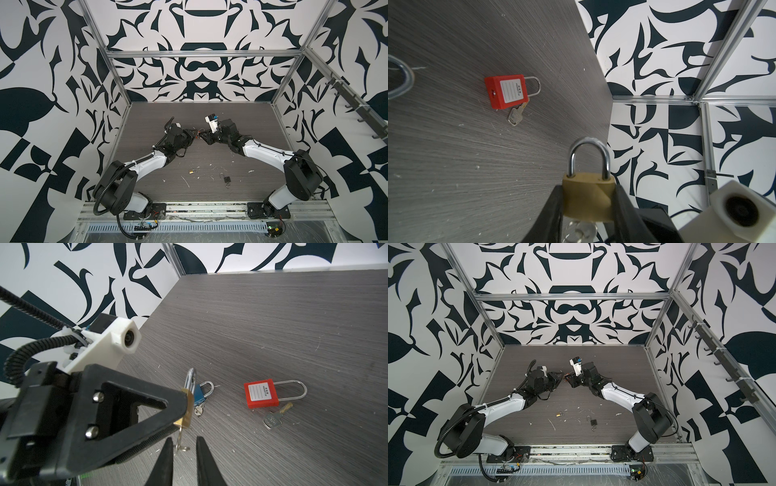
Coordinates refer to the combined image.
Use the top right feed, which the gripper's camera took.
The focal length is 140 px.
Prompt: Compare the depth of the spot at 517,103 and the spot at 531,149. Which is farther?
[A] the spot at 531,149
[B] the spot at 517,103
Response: A

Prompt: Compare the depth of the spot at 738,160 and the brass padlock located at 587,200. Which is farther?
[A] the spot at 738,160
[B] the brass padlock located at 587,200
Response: A

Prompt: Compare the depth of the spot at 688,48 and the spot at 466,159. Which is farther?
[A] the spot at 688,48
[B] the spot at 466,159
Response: A

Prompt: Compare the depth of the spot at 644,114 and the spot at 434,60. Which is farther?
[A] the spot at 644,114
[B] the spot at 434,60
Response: A

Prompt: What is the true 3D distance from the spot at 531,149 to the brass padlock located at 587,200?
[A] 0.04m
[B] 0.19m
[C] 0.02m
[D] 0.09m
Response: B

